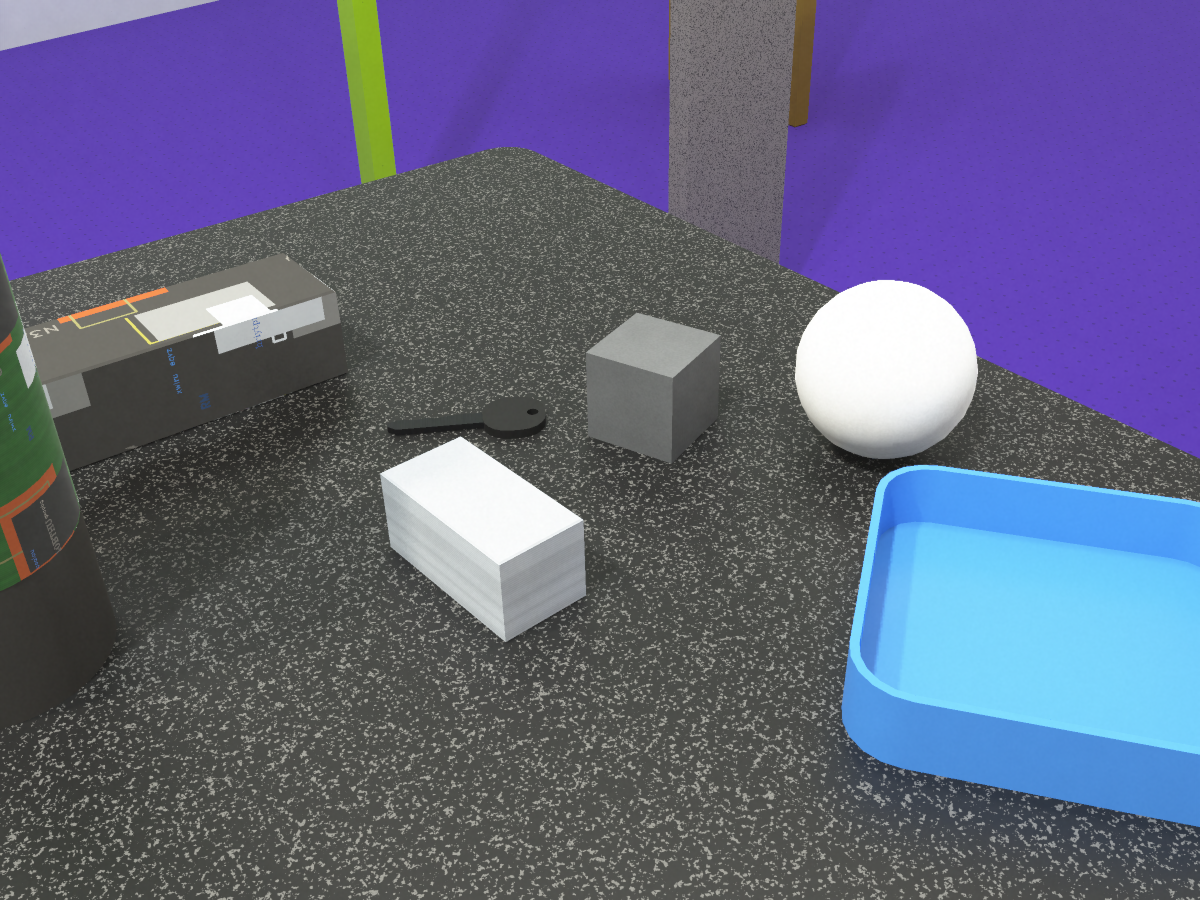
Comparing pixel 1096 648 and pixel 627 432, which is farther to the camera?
pixel 627 432

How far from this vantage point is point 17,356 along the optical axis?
0.924ft

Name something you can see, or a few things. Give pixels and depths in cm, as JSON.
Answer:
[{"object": "cube", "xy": [653, 386], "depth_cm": 38.8}, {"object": "block", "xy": [485, 536], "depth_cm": 32.5}]

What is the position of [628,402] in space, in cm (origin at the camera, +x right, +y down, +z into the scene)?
(0.9, -1.5, 39.8)

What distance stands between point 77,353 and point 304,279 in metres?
0.082

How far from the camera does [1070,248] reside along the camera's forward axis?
6.425 feet

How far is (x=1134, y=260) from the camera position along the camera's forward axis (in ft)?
6.289

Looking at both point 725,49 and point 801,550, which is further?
point 725,49

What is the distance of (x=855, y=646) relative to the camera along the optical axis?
0.295 metres

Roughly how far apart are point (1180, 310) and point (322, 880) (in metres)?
1.781

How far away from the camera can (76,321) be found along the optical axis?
1.372ft

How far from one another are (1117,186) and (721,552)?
207.1 centimetres

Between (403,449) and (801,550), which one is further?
(403,449)

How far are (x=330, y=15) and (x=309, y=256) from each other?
2.987 m

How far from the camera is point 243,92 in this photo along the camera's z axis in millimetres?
2723

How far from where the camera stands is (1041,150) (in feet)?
7.626

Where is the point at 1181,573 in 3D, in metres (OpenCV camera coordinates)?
(0.163, 0.035, 0.344)

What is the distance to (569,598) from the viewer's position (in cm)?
34.1
